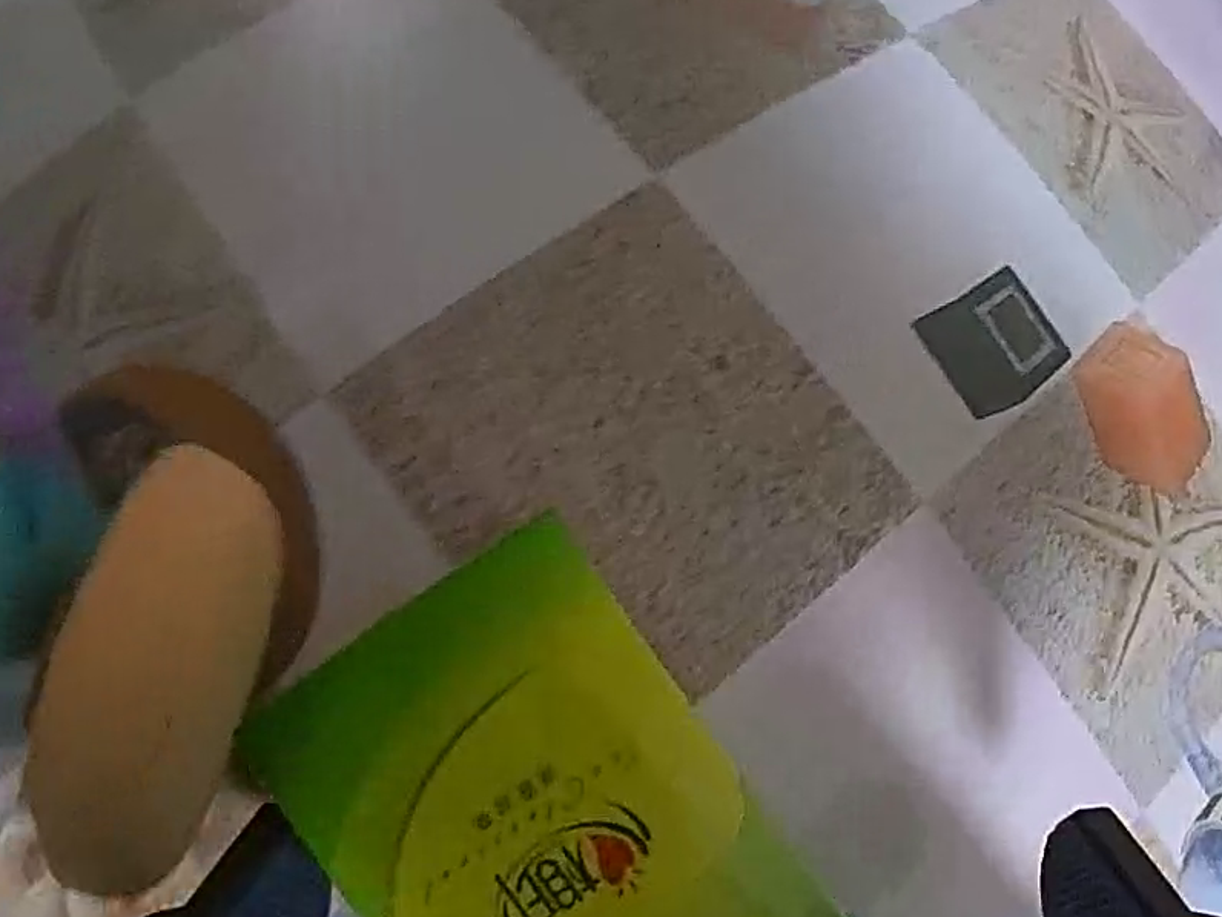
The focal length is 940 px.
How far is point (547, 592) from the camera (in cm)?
10.7
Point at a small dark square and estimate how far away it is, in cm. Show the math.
Pixel: (990, 340)
Edges: (961, 297), (1030, 395)
Apparent span = √((1030 - 961)² + (395 - 297)²) = 120 px
True span ≈ 2.0 cm
Depth = focal length · true span / apparent span = 940 · 2.0 / 120 = 15.7 cm
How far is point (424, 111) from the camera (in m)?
0.136
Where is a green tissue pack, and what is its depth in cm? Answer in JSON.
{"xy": [496, 768], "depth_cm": 10.1}
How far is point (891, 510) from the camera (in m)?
0.142
